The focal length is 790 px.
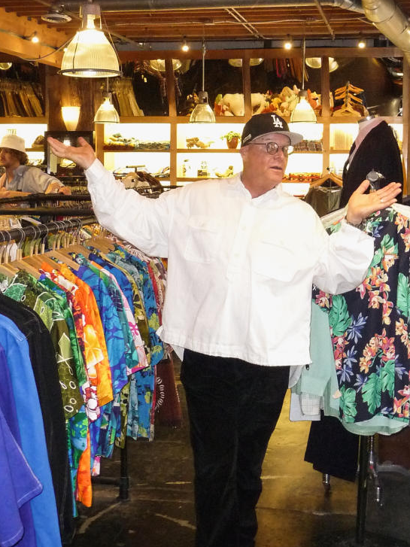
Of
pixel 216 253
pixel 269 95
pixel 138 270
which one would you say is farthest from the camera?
pixel 269 95

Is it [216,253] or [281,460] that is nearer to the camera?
[216,253]

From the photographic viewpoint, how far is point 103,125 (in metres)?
12.6

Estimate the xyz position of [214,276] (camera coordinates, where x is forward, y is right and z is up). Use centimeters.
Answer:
(277, 3, -1)

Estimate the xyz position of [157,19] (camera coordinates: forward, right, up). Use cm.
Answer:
(1010, -62, 331)

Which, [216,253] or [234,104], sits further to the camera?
[234,104]

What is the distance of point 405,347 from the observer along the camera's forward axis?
9.86 ft

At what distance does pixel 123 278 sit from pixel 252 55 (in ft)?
29.0

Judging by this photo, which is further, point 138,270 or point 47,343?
point 138,270

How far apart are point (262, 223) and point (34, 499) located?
44.9 inches

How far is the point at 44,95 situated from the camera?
12573 mm

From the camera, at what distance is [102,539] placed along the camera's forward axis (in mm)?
3583

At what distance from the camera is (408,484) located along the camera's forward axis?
4230mm

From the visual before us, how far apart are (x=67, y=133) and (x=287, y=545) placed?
9.27 meters

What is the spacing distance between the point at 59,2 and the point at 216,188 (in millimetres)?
6226

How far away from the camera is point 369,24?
33.4ft

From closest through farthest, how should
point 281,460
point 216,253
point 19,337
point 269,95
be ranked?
point 19,337
point 216,253
point 281,460
point 269,95

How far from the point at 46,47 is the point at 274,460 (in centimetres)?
819

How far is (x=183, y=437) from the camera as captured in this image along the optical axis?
15.8 ft

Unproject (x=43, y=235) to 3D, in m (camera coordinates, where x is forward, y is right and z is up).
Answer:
(3.64, -0.73, 0.17)

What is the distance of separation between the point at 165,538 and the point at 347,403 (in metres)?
1.09

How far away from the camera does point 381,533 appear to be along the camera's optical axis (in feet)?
11.9

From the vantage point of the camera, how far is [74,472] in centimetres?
296
